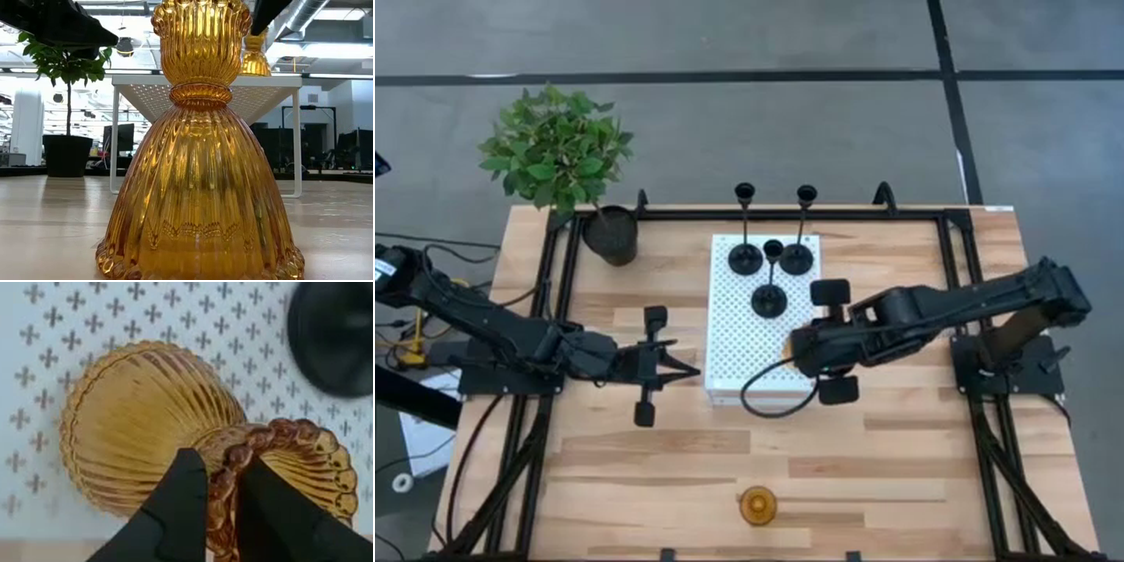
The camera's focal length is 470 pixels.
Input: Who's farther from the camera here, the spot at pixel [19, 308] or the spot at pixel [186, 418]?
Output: spot at pixel [19, 308]
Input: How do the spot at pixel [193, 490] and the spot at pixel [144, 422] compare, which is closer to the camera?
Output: spot at pixel [193, 490]
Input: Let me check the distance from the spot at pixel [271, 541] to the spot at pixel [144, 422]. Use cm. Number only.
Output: 8
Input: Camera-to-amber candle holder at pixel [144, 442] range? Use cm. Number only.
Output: 15
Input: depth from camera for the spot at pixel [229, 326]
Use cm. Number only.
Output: 20
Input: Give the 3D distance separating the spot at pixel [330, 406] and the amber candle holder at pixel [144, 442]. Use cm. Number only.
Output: 12
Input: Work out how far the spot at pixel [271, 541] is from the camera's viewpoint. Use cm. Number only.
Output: 7
